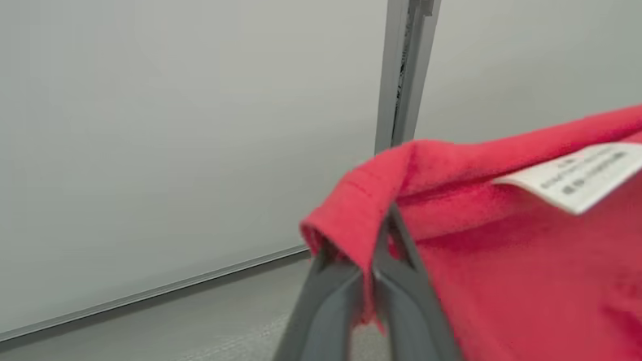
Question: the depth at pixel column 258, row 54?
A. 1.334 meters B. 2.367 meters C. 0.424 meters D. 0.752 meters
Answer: C

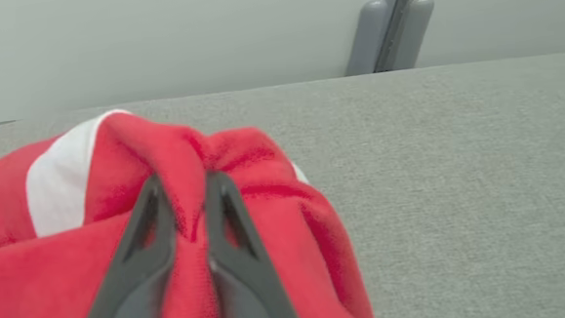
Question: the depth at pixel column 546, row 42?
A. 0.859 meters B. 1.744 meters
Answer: A

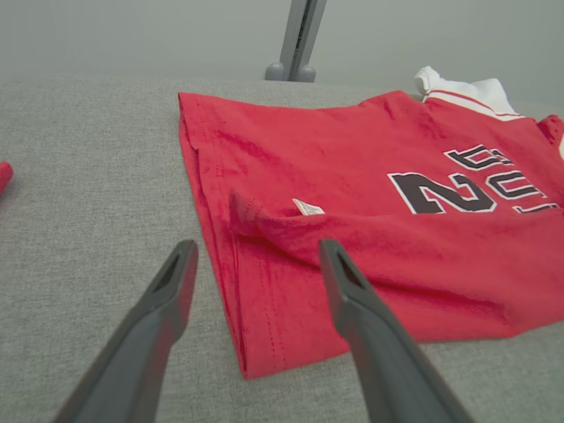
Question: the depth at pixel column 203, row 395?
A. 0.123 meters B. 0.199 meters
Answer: A

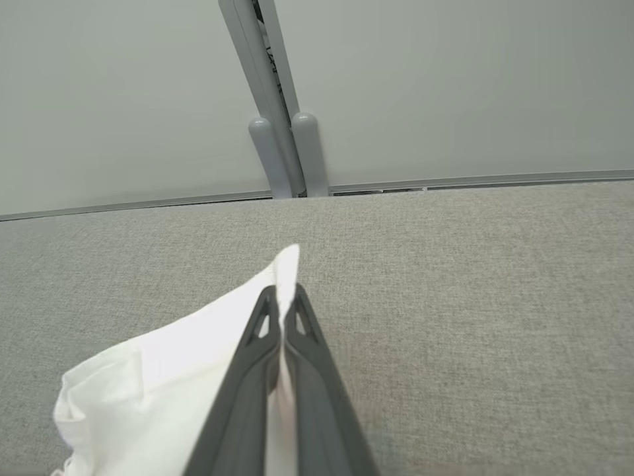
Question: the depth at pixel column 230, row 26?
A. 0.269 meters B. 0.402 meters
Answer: B

